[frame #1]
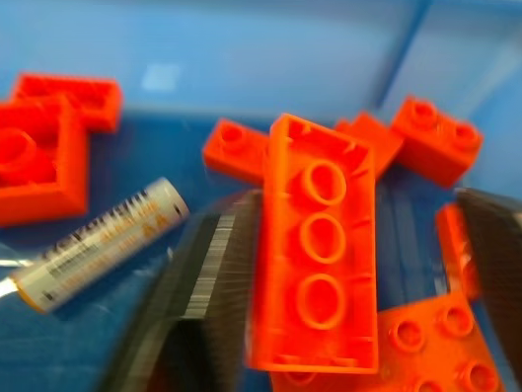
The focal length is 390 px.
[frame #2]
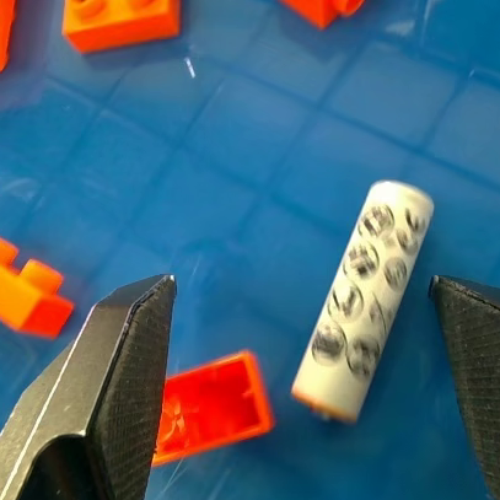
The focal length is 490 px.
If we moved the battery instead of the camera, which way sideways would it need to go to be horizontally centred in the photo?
Left.

